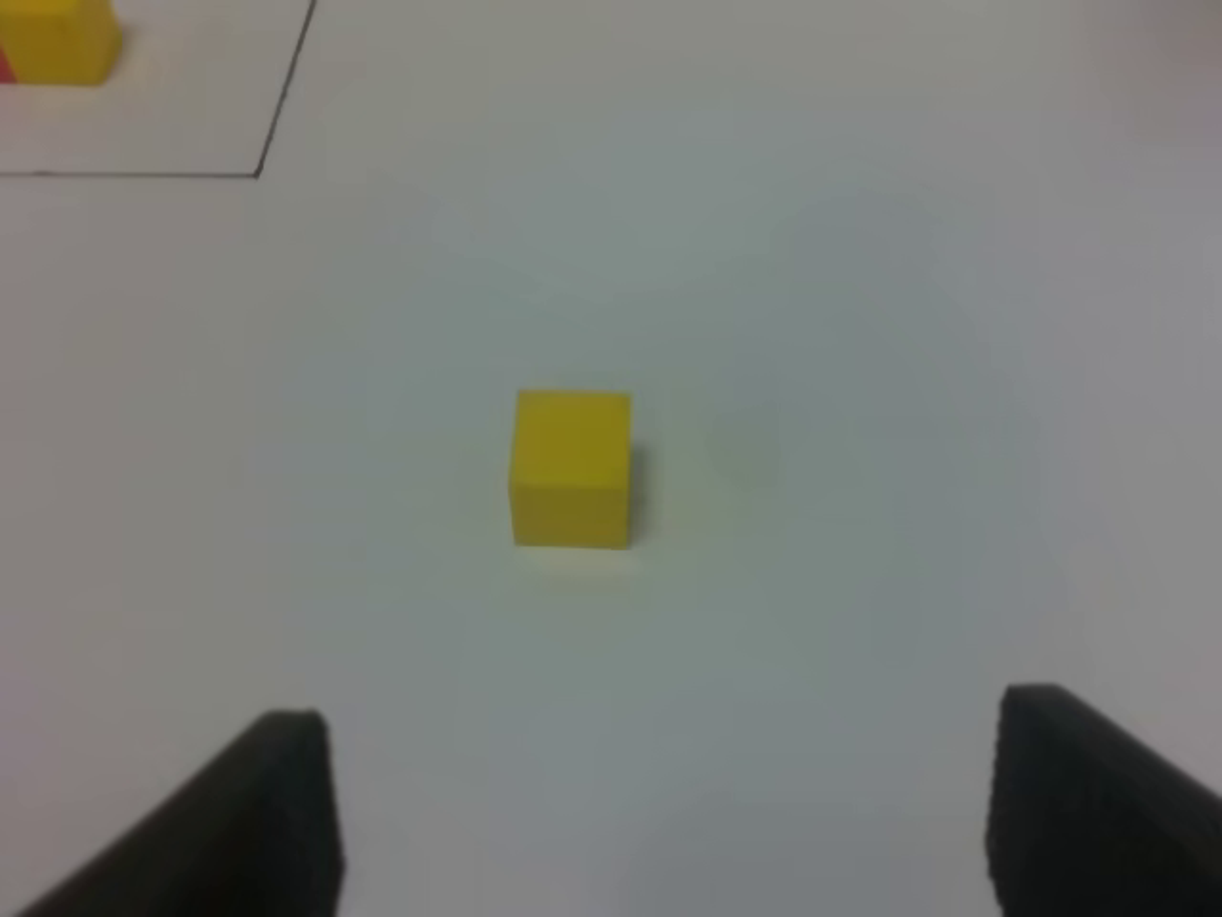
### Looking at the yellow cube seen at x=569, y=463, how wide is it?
3.9 centimetres

